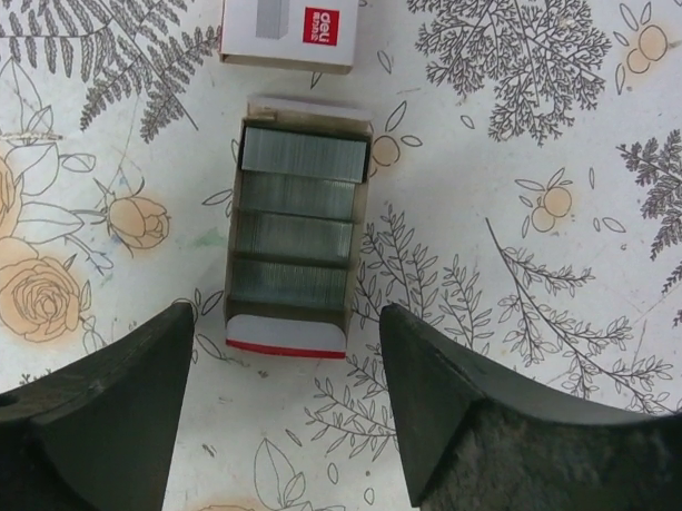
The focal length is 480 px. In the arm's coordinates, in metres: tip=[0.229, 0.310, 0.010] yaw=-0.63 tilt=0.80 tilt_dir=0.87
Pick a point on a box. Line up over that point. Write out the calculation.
Box: at (288, 21)
Where the gripper would land: (285, 314)
Error right in the picture ~ 0.001 m
Error up in the picture ~ 0.085 m
Picture right, in the arm's axes = (cos(yaw), sin(yaw)) = (cos(-0.63), sin(-0.63)) = (0.808, -0.589)
Picture up, in the arm's axes = (-sin(yaw), cos(yaw)) = (0.589, 0.808)
Move = error right * picture right + error up * picture up = 0.001 * (0.808, -0.589) + 0.085 * (0.589, 0.808) = (0.051, 0.068) m
New position = tip + move = (0.229, 0.310) + (0.051, 0.068) = (0.280, 0.378) m
Distance to move = sqrt(0.051**2 + 0.068**2) = 0.085 m
Lined up before the move (within 0.02 m)? 0.085 >= 0.02, so no
